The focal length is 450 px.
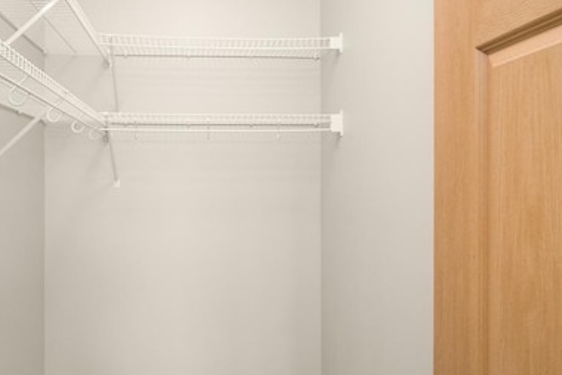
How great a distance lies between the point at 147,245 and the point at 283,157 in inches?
32.5

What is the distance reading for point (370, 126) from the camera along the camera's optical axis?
1.73m

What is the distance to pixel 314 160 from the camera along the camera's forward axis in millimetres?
2354

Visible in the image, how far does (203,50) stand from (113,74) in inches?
17.9

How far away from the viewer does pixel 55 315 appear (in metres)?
2.06

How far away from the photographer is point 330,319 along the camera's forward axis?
2165 mm

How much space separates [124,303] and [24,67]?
149cm

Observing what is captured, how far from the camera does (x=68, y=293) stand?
6.83ft

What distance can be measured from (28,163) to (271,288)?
131 centimetres

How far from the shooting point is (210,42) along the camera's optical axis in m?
2.21

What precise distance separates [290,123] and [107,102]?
3.01ft

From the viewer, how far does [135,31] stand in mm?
2183

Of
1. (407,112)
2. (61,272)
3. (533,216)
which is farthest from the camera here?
(61,272)

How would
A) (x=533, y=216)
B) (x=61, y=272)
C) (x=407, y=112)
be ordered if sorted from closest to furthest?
(x=533, y=216)
(x=407, y=112)
(x=61, y=272)

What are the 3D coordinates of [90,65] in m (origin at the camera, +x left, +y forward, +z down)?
(0.95, 2.16, -0.61)

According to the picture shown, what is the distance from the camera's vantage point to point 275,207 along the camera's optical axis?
2.31 m

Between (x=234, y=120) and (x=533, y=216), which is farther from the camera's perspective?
(x=234, y=120)

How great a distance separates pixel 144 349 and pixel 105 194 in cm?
81

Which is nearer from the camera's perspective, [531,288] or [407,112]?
[531,288]

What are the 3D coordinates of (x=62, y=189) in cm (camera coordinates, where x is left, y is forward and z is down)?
(109, 210, 1)

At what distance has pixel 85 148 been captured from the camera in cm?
213

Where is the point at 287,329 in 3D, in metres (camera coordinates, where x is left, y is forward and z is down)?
(-0.03, 2.28, 0.73)

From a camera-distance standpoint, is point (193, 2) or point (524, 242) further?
point (193, 2)
